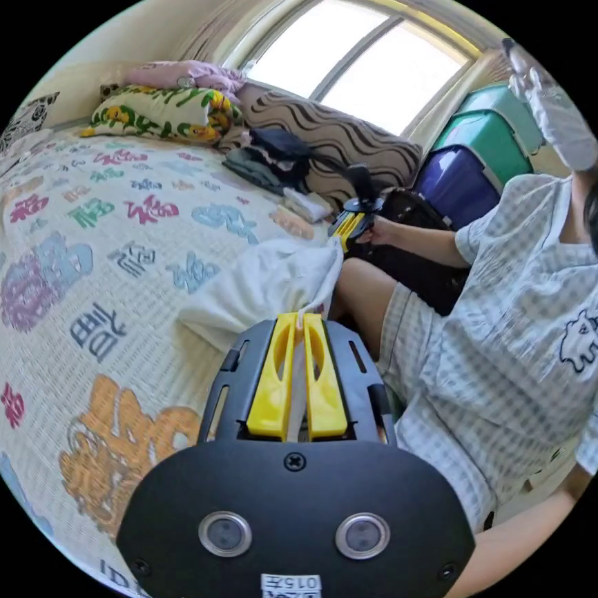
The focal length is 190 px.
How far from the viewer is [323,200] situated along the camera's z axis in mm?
1041

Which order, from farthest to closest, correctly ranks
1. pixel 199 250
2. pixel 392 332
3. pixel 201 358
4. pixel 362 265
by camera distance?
pixel 362 265 → pixel 392 332 → pixel 199 250 → pixel 201 358

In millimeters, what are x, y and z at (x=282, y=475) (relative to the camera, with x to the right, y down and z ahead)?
(-4, 47, 39)

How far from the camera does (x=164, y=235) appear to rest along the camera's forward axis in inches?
12.85

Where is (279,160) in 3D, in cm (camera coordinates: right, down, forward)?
(-9.4, -66.7, 79.9)

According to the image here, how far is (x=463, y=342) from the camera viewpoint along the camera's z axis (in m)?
0.246

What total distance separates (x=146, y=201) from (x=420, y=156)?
136.8cm

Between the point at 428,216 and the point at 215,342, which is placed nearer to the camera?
the point at 215,342

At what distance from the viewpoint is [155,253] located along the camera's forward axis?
290 mm

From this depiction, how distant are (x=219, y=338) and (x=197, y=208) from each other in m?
0.383

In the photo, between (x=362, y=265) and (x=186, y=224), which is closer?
(x=186, y=224)

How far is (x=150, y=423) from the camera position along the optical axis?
0.149 metres

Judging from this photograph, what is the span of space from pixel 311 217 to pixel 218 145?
923mm

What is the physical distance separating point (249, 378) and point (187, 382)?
190 mm

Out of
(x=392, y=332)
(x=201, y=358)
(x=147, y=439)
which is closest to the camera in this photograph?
(x=147, y=439)

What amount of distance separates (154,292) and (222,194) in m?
0.467

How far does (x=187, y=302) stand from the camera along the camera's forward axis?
0.274 m

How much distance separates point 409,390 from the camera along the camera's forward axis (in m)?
0.362

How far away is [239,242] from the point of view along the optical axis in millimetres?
444

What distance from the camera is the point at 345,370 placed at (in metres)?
0.079

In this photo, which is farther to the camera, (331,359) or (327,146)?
(327,146)

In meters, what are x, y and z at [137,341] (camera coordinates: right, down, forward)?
(-0.209, 0.052, 0.196)

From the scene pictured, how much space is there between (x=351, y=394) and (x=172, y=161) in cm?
96.9
